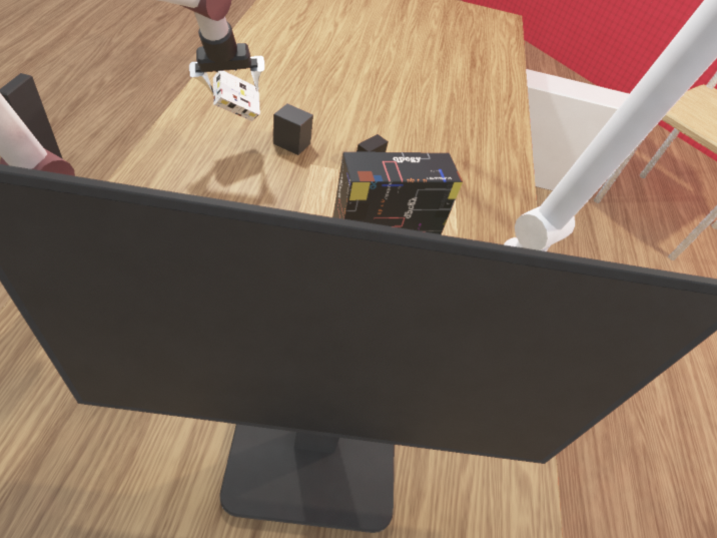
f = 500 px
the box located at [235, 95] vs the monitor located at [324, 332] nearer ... monitor
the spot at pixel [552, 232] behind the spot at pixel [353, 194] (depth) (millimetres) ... 120
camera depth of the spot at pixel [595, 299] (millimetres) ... 368
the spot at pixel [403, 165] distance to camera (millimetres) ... 747
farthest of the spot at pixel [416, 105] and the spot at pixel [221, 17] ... spot at pixel [416, 105]
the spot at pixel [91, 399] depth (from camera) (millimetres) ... 560
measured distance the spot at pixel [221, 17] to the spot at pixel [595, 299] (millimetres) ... 698
